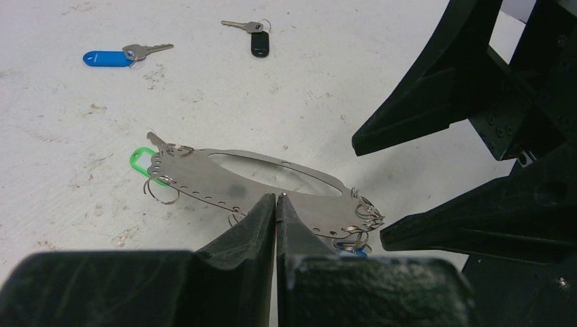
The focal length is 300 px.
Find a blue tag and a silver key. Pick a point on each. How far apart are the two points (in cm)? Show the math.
Blue tag: at (96, 58), depth ≈ 30.8 cm
Silver key: at (253, 27), depth ≈ 37.1 cm
Gap across the image ≈ 17.0 cm
Depth gap = 37.1 − 30.8 = 6.3 cm
Distance = √(gap across the image² + depth gap²) = √(17.0² + 6.3²) = 18.1 cm
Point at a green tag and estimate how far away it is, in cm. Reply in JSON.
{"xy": [141, 157], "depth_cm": 26.3}
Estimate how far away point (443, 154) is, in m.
0.319
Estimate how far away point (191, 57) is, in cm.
33.3
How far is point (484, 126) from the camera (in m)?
0.179
